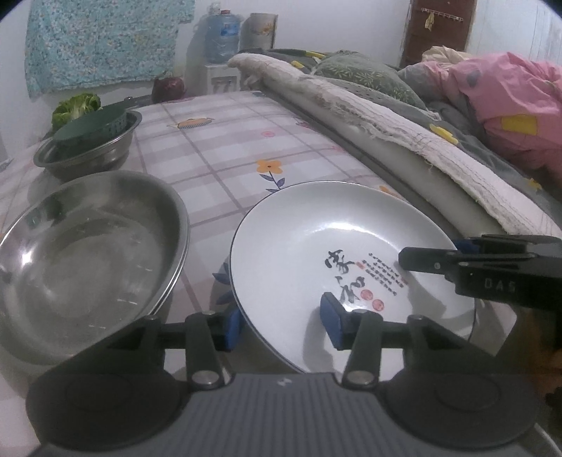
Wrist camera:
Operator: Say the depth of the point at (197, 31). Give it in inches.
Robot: Roughly 56 inches from the viewpoint.
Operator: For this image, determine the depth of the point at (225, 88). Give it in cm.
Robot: It's about 170 centimetres away.
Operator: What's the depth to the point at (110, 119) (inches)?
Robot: Approximately 11 inches.
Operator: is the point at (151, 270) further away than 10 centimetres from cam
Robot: Yes.
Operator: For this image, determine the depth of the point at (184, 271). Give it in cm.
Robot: 18 centimetres.
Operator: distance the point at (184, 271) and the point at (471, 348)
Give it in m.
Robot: Close to 0.18 metres.
